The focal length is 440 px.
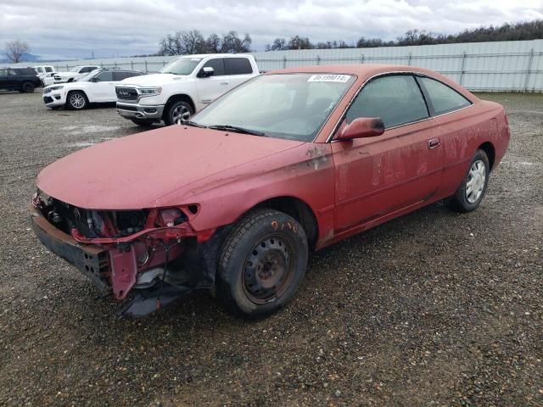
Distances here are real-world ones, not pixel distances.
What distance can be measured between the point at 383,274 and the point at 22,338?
2559 millimetres

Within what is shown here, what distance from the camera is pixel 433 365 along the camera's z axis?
243 centimetres

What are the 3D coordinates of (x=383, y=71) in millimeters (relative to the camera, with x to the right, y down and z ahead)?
(940, -1112, 3670)

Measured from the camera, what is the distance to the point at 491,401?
217 centimetres

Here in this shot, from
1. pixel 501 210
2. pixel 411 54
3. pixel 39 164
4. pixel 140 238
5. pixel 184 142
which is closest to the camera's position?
pixel 140 238

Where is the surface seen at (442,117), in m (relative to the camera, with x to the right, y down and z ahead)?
(1.57, -0.79, 4.00)

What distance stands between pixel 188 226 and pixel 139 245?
0.97 ft

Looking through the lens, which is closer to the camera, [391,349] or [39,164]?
[391,349]

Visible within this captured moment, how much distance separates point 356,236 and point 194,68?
26.3ft

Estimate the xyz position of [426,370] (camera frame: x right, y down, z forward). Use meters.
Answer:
(0.85, 0.92, 2.39)

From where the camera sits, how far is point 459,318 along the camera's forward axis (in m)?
2.84

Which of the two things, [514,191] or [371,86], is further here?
[514,191]

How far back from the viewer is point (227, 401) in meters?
2.21

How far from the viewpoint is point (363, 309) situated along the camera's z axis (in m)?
2.96

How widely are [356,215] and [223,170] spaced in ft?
4.03

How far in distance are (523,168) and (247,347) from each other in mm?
5757

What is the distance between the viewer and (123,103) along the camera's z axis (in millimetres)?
10562

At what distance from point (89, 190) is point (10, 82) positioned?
29.2 metres

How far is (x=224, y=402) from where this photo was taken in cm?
221

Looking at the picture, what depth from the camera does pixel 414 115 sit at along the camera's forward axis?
3.79 metres

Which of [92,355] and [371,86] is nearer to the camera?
[92,355]

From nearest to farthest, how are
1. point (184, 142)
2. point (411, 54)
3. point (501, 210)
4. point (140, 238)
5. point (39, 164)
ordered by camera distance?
point (140, 238) → point (184, 142) → point (501, 210) → point (39, 164) → point (411, 54)

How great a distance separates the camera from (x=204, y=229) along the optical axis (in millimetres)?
2404
